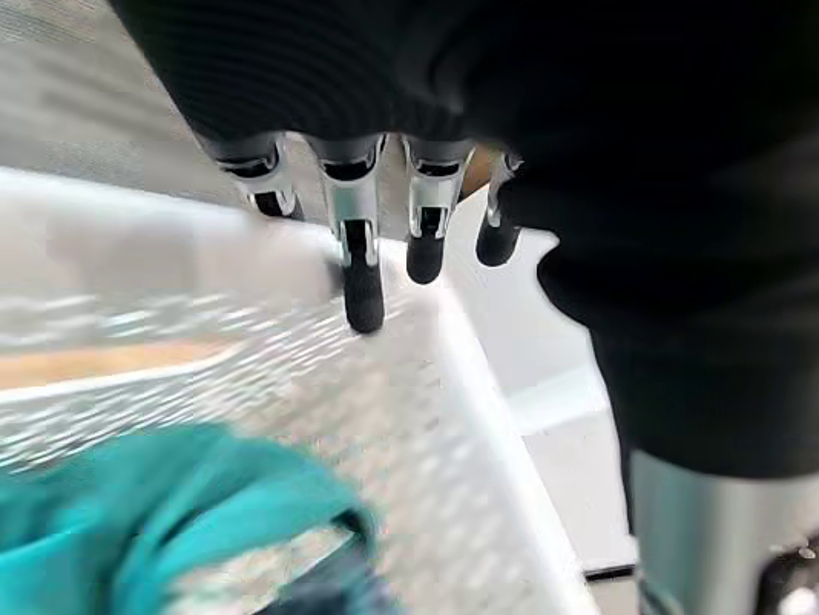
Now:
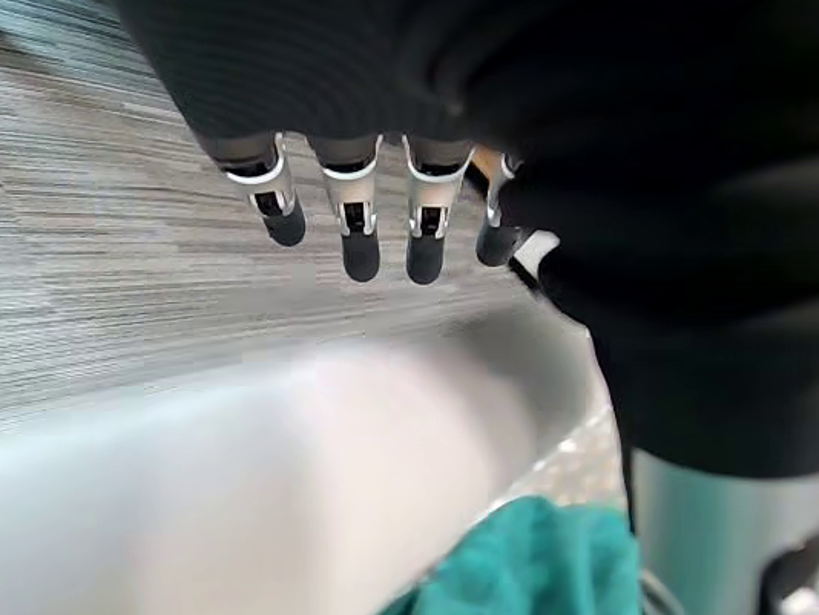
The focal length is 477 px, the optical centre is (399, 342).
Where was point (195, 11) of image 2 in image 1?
on the gripper
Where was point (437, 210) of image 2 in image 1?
on the gripper
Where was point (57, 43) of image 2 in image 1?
out of view
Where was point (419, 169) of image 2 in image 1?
on the gripper
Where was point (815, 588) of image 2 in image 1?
on the gripper
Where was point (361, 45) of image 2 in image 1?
on the gripper
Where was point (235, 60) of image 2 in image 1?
on the gripper
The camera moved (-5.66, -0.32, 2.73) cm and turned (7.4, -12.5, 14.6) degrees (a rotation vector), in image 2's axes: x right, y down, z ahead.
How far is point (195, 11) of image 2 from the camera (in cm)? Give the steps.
In image 1: it moves with the camera, so can't triangulate
Depth ≈ 6.1 cm
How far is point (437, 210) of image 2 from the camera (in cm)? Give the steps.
In image 1: it moves with the camera, so can't triangulate
Depth ≈ 14.9 cm
